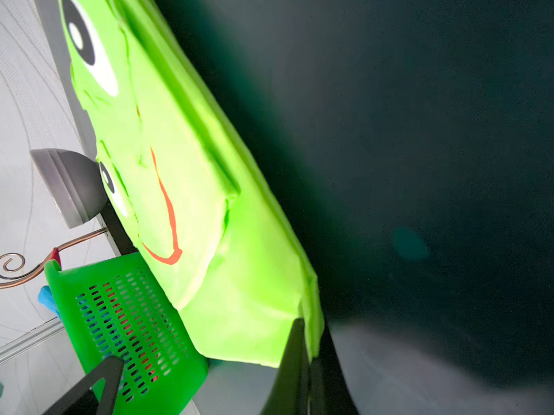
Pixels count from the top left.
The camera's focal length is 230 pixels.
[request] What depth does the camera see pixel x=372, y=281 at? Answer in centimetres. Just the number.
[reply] 7.6
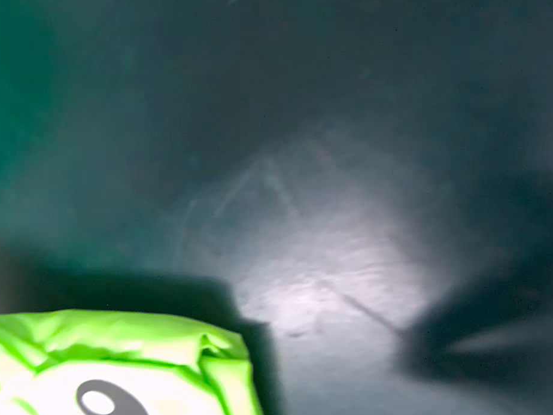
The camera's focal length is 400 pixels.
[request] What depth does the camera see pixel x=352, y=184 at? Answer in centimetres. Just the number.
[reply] 10.2
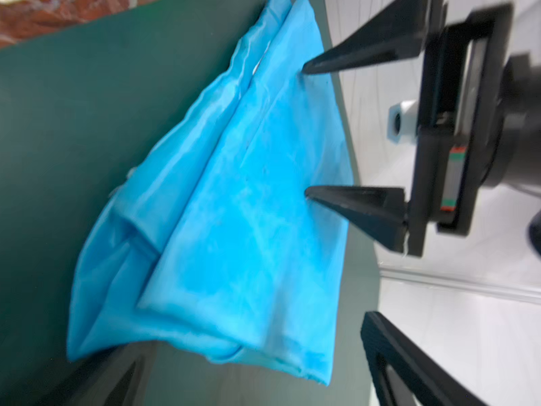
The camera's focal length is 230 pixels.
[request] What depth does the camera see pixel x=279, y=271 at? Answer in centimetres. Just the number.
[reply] 15.5
